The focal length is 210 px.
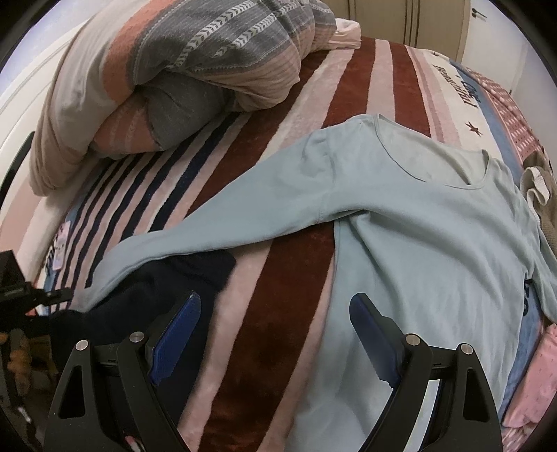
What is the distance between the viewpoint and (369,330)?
0.08 metres

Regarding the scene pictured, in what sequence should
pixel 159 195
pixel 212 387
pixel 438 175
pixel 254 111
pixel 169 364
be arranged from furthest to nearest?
1. pixel 254 111
2. pixel 159 195
3. pixel 438 175
4. pixel 212 387
5. pixel 169 364

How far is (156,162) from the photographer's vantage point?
40.2 centimetres

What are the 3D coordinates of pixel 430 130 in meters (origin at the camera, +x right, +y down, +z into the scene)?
(0.300, -0.205, 0.292)

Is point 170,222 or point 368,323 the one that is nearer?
point 368,323

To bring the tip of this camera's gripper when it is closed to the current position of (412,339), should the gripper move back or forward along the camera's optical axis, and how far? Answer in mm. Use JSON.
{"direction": "back", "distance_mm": 64}

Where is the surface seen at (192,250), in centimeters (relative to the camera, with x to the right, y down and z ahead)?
(-8.6, 1.4, 21.6)

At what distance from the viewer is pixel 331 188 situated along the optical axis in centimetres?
24.7

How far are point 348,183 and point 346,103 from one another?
22.7 cm

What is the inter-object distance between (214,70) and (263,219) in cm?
22.5

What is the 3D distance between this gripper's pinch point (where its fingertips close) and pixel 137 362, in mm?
90

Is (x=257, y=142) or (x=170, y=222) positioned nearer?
(x=170, y=222)

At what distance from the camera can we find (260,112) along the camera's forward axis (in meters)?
0.39

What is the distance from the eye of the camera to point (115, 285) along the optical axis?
0.623 ft

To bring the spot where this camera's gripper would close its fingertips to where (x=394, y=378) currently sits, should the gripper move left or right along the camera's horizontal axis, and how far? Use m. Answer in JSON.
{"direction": "right", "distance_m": 0.041}

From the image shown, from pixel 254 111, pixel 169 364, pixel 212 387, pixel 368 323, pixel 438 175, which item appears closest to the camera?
pixel 169 364

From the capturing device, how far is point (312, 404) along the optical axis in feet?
0.56

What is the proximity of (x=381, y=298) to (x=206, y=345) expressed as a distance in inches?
8.09

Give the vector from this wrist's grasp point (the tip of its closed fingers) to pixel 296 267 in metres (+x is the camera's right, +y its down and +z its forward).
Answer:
(0.025, -0.001, 0.116)

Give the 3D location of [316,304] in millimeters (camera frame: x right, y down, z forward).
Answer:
(47, 74, 222)

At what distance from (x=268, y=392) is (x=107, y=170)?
63.6 cm

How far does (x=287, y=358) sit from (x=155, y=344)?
0.585ft

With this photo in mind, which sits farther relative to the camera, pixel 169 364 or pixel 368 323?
pixel 368 323

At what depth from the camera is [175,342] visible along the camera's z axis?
7.7 centimetres

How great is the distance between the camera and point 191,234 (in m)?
0.23

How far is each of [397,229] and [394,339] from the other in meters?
0.18

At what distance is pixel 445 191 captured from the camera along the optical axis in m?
0.22
